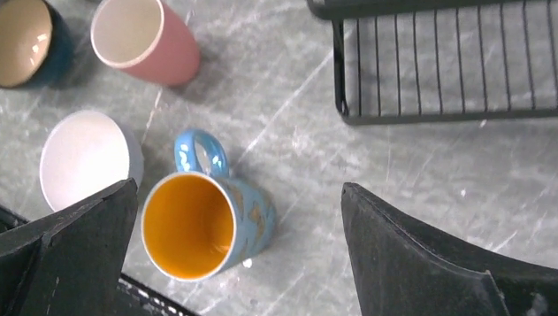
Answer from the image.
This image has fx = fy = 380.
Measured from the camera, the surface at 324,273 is 38 centimetres away.
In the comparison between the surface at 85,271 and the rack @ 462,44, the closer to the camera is the surface at 85,271.
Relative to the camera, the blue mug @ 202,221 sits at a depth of 39 centimetres.
